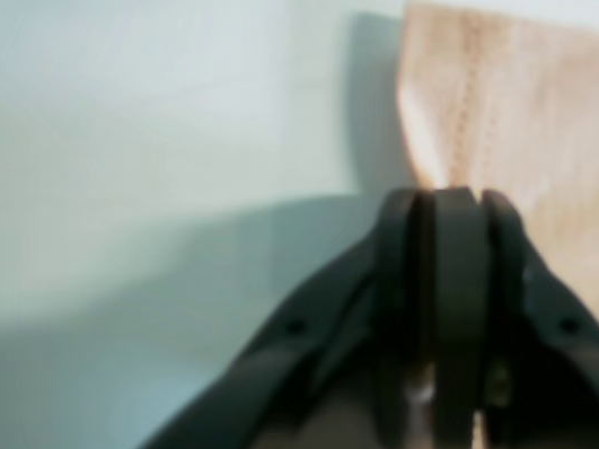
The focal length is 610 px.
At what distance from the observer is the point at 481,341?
0.09 metres

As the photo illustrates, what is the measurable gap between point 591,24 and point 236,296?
0.09 m

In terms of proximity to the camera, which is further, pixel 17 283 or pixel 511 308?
pixel 17 283

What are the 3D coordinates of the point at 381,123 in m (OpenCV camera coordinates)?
(0.017, -0.020, 0.123)

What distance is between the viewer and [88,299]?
12.4 cm

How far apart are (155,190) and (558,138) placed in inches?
3.11

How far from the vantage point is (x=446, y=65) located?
122 millimetres

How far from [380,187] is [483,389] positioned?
1.84 inches

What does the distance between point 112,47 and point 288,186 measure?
0.04m

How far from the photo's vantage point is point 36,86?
0.13 metres

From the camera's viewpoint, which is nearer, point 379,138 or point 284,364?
point 284,364

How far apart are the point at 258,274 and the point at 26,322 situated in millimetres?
42

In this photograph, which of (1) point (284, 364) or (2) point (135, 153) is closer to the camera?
(1) point (284, 364)

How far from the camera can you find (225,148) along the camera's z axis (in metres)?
0.13

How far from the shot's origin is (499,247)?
93mm

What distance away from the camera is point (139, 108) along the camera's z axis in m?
0.13

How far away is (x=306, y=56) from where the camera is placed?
5.03 inches

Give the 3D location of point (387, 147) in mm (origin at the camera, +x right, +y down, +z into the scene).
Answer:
(18, -15, 122)

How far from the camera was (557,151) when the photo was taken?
0.12 m

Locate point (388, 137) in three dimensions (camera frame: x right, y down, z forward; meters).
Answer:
(0.018, -0.017, 0.122)
